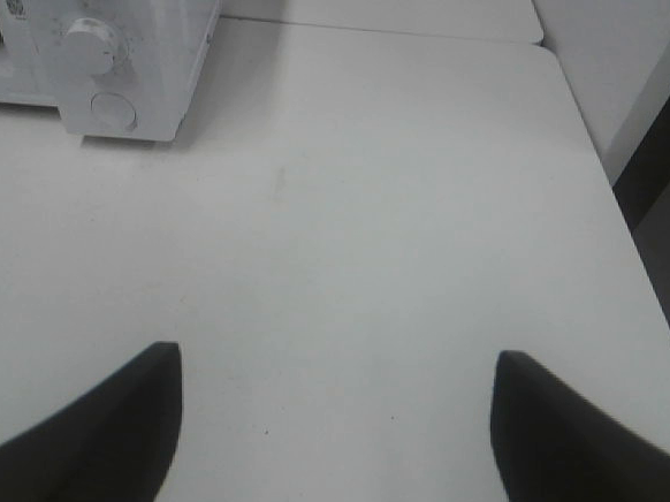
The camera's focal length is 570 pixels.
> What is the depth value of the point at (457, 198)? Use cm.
50.4 centimeters
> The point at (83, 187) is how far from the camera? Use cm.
48.4 centimeters
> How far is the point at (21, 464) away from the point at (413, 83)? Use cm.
59.0 centimeters
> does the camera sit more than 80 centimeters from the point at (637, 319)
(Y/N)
N
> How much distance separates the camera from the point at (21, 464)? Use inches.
2.8 inches
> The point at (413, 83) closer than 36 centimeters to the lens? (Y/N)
N
